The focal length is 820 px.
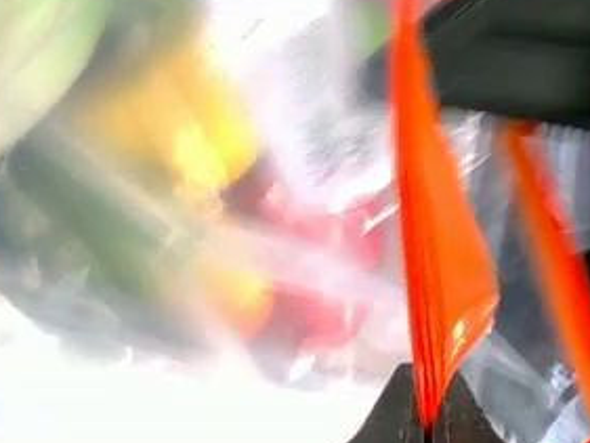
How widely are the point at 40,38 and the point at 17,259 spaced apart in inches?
4.24

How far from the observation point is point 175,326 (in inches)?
15.31

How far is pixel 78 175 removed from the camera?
37.1cm

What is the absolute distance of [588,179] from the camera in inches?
28.38

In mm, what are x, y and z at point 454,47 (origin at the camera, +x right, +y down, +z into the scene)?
(42, -46, 214)

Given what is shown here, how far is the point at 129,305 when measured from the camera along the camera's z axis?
379 mm

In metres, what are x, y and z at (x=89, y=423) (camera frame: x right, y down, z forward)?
(-0.084, 0.085, 0.356)

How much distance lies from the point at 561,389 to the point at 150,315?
0.354 metres

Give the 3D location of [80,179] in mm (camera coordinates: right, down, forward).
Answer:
(-89, -17, 372)

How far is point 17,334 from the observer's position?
1.130 ft

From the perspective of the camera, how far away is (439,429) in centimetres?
10.7

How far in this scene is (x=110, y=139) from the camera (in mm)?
369

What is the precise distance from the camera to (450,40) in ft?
0.700

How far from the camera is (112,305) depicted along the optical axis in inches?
14.72
